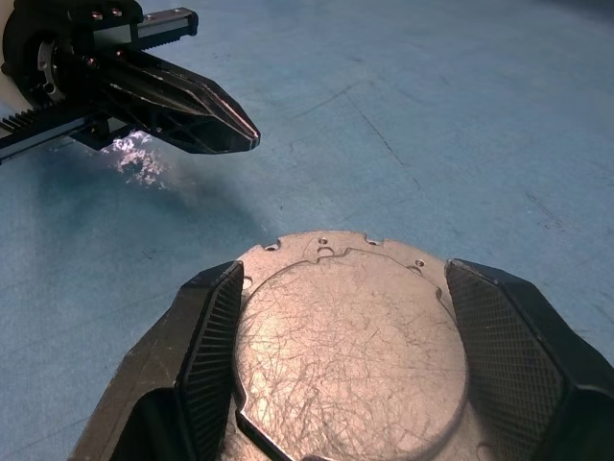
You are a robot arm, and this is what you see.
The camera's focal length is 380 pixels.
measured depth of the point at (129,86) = 15 centimeters.
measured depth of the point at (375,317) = 10 centimeters.
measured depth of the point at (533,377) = 7 centimeters.
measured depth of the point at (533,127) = 24 centimeters.
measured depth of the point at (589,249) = 17 centimeters.
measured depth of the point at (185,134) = 15 centimeters.
